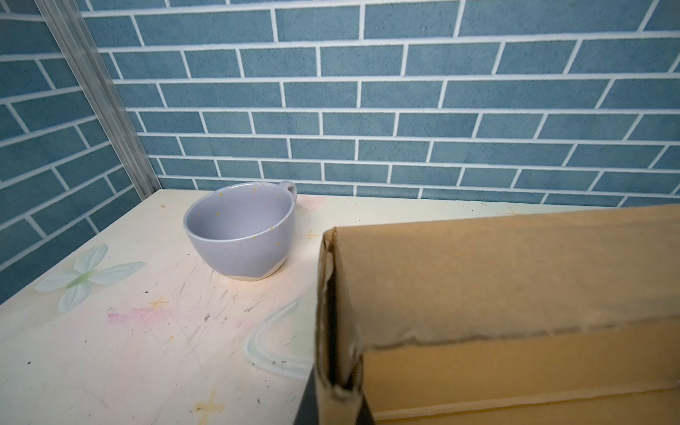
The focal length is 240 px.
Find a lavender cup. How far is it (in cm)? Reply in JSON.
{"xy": [239, 223], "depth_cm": 33.4}
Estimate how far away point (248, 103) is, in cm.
41.1
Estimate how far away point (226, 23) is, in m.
0.350
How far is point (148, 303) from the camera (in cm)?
27.3
